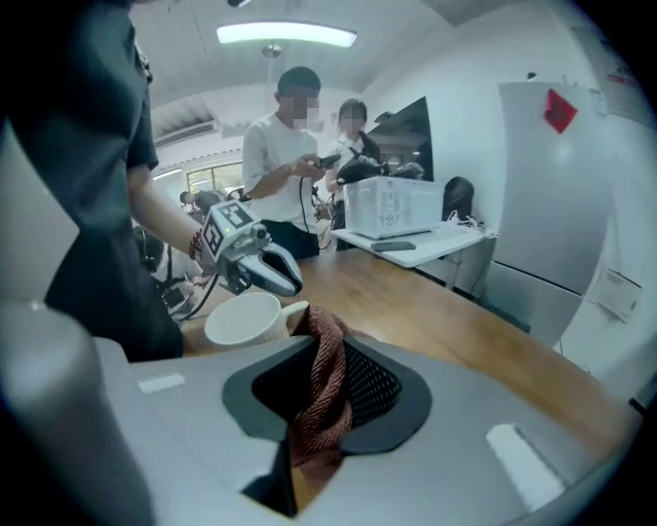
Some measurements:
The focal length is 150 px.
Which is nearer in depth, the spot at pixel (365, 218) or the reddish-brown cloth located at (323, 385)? The reddish-brown cloth located at (323, 385)
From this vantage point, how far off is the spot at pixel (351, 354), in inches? 3.3 in
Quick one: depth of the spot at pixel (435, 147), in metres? 1.103 m
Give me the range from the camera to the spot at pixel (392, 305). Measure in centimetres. 30.2 cm
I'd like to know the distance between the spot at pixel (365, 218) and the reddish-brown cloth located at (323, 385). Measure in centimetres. 66.2 cm
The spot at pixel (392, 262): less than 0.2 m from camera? No
